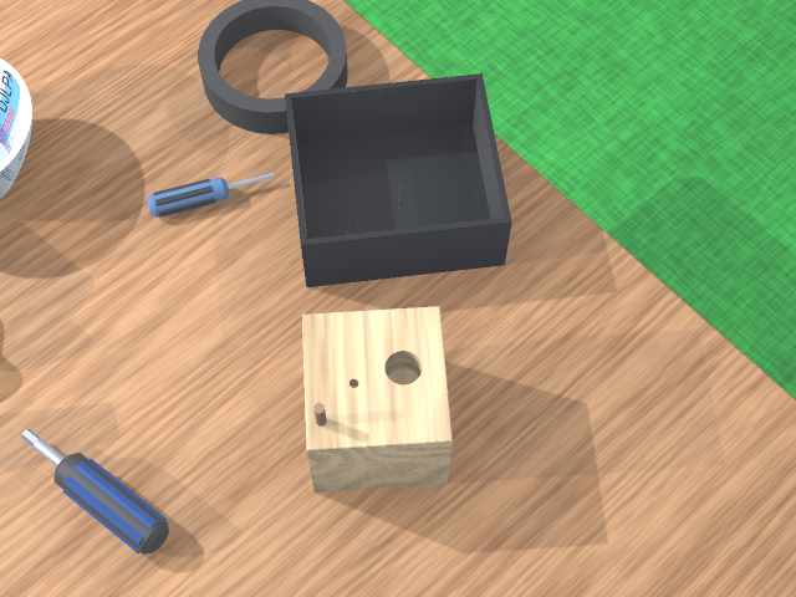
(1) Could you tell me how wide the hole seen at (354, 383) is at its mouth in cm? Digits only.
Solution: 0.5
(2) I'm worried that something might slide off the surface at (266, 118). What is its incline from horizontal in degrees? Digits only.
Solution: 89
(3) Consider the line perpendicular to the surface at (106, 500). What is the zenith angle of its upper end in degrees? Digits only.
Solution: 7
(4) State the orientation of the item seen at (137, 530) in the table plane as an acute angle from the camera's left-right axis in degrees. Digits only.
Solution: 37
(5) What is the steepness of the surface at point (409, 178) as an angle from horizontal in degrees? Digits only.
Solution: 0
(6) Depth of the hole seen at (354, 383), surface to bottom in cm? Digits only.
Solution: 0.8
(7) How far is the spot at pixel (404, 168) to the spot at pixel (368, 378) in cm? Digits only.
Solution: 18.8
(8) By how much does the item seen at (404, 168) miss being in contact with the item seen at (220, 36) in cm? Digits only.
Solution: 0.8
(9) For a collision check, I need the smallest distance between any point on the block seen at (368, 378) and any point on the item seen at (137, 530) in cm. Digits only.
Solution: 8.1
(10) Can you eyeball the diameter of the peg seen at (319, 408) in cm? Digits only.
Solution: 0.6
